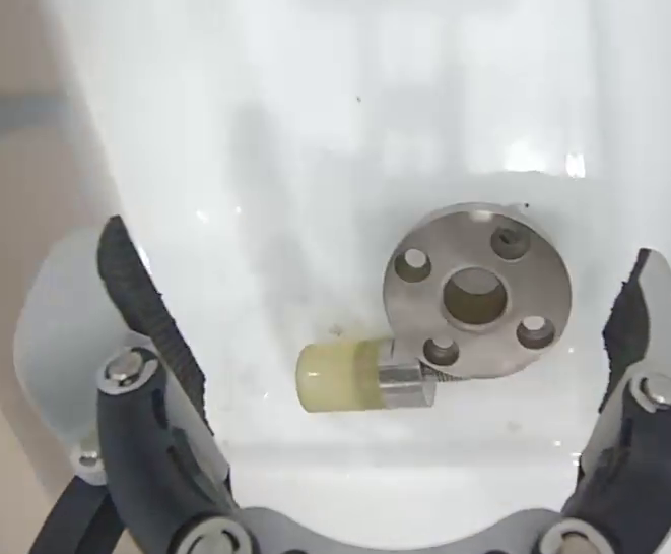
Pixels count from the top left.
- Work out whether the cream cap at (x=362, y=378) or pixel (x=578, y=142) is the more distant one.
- The cream cap at (x=362, y=378), it's more distant.
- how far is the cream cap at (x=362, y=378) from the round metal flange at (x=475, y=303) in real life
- Roughly 51 mm.
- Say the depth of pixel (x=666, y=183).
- Depth: 132 mm.
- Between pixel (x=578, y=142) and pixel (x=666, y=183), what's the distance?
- The distance is about 29 mm.
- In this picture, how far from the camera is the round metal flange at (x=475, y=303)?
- 146 mm from the camera.
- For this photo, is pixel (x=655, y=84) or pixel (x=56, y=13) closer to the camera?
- Pixel (x=655, y=84) is nearer the lens.
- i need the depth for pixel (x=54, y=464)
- Somewhere near 179 mm.
